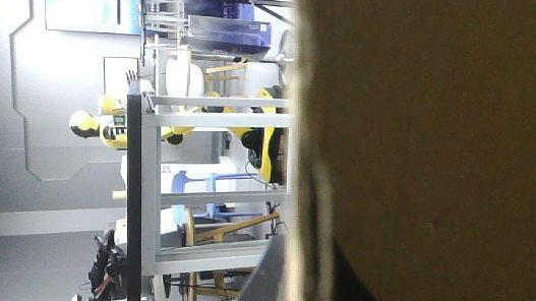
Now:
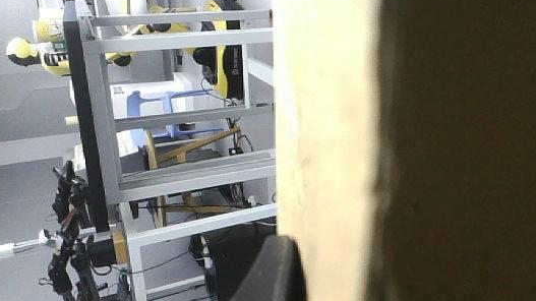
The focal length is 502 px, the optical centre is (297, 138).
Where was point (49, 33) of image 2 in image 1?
[112, 107]
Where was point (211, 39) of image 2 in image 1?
[260, 120]
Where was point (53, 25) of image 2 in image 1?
[117, 101]
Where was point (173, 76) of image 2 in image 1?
[219, 160]
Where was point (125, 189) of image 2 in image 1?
[161, 261]
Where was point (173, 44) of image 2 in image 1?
[224, 123]
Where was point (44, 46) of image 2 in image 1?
[105, 119]
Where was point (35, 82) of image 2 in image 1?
[90, 156]
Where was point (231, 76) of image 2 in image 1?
[275, 161]
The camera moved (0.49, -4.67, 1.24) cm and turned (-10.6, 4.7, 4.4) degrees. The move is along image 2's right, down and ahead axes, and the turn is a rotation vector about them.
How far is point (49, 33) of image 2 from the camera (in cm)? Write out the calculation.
In image 1: (112, 107)
Lens distortion: small
Corrected for the turn = (112, 107) rotated by (10.6, -4.7, -4.4) degrees = (52, 26)
Shift in y = 26 − 33 = -7 px, too small to triangulate
Depth ≈ 344.7 cm
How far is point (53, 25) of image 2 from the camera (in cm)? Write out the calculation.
In image 1: (117, 101)
Lens distortion: small
Corrected for the turn = (117, 101) rotated by (10.6, -4.7, -4.4) degrees = (57, 19)
Shift in y = 19 − 25 = -6 px, too small to triangulate
Depth ≈ 344.0 cm
